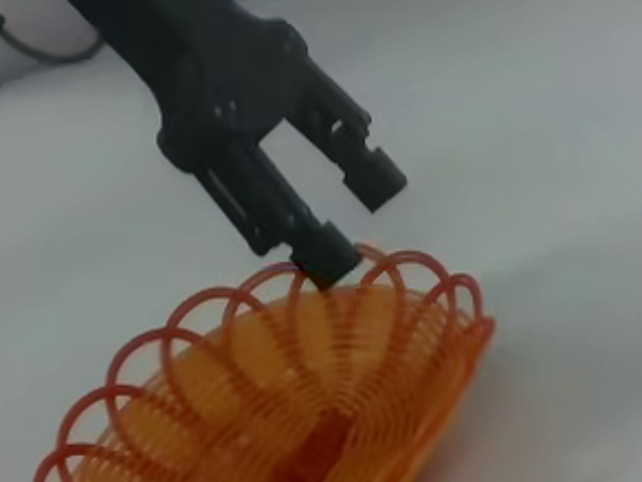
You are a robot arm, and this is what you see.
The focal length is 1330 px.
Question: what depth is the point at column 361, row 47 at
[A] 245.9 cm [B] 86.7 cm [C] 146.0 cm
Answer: B

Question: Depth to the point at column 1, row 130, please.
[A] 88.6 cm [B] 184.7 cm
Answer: A

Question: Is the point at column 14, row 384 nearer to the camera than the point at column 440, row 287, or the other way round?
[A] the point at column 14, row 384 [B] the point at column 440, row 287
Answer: B

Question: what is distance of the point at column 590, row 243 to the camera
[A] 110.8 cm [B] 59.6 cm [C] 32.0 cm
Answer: B

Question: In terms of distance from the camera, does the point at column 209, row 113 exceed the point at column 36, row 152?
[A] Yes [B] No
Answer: B

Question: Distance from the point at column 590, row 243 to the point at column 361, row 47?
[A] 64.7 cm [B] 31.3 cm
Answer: B

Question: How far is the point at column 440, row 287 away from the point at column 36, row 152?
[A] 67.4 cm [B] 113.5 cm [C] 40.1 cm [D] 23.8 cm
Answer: C

